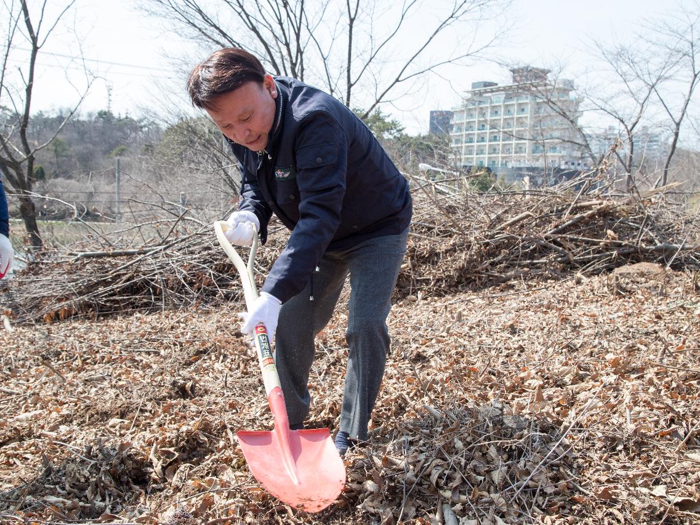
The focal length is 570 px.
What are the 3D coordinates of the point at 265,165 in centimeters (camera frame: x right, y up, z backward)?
(-34, 39, -231)

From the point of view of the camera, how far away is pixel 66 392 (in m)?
3.63

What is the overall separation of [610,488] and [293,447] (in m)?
1.24

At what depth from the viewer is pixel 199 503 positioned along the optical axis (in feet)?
7.55

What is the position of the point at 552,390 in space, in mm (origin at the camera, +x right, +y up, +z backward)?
(1105, -698, -3109)

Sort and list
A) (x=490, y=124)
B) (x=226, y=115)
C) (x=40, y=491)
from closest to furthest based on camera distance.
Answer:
(x=226, y=115)
(x=40, y=491)
(x=490, y=124)

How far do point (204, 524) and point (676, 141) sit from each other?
14775mm

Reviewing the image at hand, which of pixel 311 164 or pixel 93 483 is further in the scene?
pixel 93 483

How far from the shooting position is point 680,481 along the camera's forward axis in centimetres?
223

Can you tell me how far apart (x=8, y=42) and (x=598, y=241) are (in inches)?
344

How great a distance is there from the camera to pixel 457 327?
4.56 metres

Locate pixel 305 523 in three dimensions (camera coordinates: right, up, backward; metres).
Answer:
(-0.17, -1.01, -2.20)

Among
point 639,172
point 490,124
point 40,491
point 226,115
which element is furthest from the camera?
point 490,124

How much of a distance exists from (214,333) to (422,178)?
11.4ft

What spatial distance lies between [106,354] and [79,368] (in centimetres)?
27

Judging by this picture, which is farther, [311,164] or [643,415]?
[643,415]

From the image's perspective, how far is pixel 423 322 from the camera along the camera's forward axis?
484 centimetres

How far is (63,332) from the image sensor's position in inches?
203

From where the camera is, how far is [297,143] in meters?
2.15

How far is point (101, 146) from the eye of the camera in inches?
960

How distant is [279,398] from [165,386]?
1.65 m

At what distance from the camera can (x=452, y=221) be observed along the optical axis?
20.5 feet

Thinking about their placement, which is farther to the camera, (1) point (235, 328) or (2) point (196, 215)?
(2) point (196, 215)
